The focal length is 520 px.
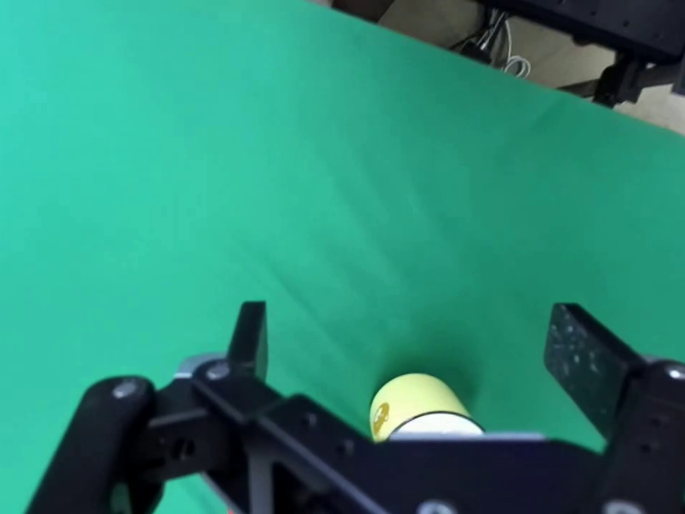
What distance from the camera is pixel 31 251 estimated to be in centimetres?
44.5

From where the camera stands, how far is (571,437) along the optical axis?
21.14 inches

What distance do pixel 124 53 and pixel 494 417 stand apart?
1.548 ft

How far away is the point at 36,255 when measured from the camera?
446mm

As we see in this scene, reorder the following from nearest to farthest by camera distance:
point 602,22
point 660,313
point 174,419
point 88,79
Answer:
point 174,419, point 88,79, point 602,22, point 660,313

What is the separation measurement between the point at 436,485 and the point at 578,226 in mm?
461

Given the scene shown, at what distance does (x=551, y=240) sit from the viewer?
487 millimetres

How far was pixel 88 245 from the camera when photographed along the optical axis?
1.472ft

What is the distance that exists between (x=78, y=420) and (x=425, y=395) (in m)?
0.383

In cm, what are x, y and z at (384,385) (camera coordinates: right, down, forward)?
(4.0, 12.2, 50.0)

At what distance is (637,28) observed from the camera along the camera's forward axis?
45.5 cm

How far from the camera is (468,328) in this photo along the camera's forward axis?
49.9 centimetres

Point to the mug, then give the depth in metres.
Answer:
(417,400), 0.442 metres

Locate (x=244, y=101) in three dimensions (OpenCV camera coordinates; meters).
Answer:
(-0.083, -0.131, 0.436)

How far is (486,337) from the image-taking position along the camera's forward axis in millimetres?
503

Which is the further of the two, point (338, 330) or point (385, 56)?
point (338, 330)

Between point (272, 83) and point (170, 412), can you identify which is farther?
point (272, 83)

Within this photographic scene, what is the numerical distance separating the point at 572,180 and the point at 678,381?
0.396 metres
